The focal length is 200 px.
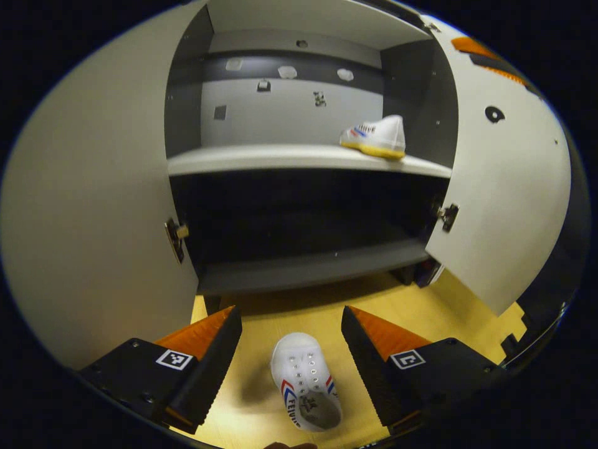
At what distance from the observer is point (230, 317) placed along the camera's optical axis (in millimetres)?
127

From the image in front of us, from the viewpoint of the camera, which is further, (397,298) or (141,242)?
(397,298)

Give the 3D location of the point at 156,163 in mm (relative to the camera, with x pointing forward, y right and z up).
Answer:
(155, -144, 72)

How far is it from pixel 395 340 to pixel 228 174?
0.479m

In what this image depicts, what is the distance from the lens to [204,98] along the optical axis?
0.345 m

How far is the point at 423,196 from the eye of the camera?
0.372 meters

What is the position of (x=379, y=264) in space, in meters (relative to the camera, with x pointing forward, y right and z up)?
(0.327, 0.142, -0.079)

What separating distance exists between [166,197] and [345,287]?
0.406 m

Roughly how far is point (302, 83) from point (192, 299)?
0.559 meters

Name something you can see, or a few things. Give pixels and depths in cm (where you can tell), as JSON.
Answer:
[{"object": "wooden floor", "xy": [453, 312]}, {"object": "shoe cabinet", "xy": [304, 159], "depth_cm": 21.7}]

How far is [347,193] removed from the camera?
0.555 meters

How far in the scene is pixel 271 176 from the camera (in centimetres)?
48.4

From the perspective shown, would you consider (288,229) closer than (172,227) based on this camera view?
No

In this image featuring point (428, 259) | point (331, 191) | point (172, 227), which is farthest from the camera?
point (331, 191)

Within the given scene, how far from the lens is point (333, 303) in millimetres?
388

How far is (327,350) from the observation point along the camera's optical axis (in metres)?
0.285

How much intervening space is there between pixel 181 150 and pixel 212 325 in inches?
13.02

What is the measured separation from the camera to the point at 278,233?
41.8cm
